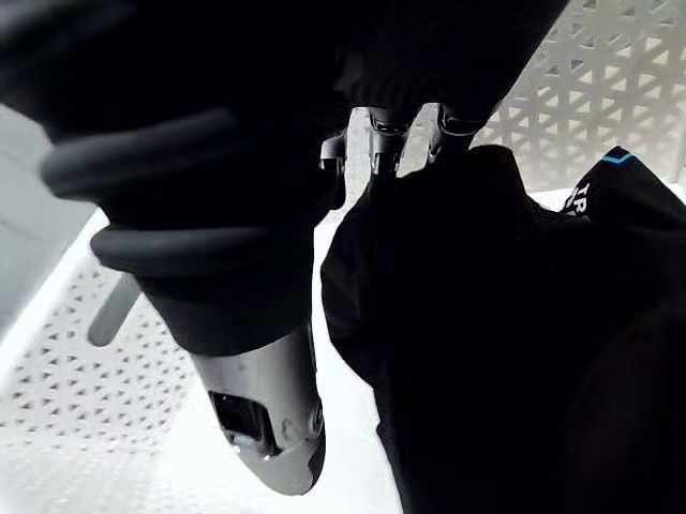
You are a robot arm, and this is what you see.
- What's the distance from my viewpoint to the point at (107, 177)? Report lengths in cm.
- 5 centimetres.
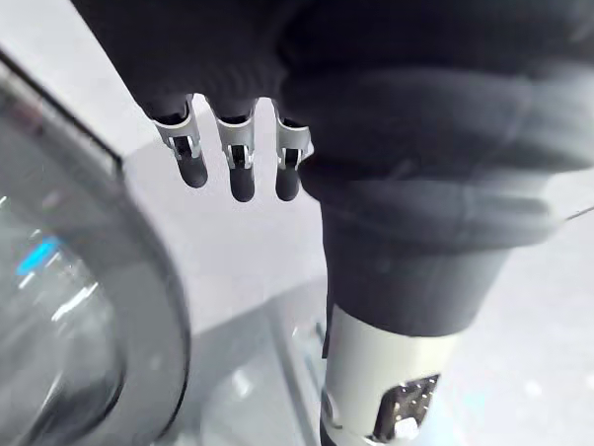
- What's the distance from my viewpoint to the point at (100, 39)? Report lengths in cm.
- 8 centimetres.
